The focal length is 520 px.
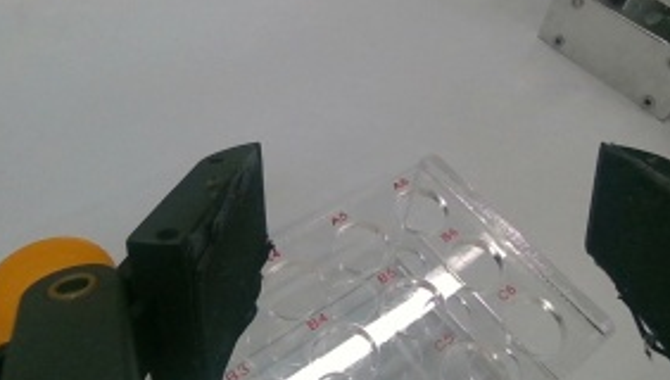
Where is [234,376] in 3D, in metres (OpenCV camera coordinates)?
(-0.025, 0.046, 0.133)

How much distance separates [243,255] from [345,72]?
240 millimetres

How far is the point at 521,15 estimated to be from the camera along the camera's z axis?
14.28 inches

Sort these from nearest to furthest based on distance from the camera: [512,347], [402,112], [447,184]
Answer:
[512,347], [447,184], [402,112]

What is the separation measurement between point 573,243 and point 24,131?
0.916 ft

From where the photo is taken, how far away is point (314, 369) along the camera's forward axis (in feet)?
0.443

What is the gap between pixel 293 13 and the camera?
0.348 m

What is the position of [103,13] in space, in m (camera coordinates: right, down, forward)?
(-0.147, -0.114, 0.337)

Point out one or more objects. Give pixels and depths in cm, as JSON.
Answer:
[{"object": "rack", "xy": [633, 17], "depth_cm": 28.7}]

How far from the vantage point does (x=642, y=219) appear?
0.084 meters

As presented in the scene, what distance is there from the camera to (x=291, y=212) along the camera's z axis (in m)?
0.248

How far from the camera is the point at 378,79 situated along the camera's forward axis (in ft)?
1.018

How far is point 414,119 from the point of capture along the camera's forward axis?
291 mm

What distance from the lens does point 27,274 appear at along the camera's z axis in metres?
0.090

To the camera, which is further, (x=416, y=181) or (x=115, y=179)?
(x=115, y=179)

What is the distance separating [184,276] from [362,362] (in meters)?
0.080

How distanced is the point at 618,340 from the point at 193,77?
10.14 inches

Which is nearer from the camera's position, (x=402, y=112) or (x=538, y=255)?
(x=538, y=255)
